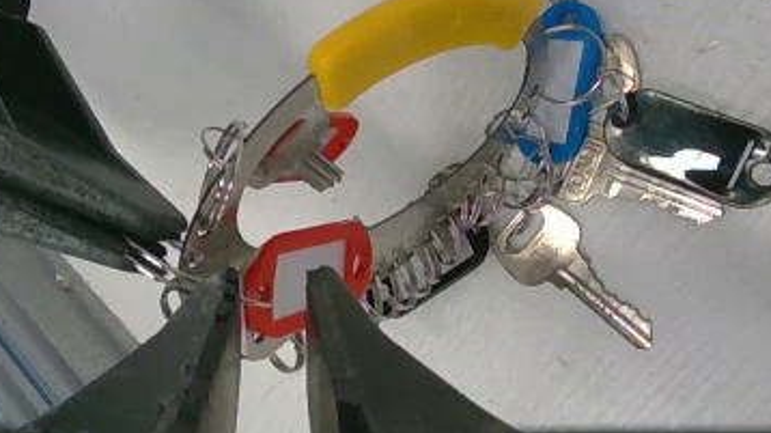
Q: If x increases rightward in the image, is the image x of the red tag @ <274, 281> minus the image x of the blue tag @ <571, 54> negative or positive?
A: Negative
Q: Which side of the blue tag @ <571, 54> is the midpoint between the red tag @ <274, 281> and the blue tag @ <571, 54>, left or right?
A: Left
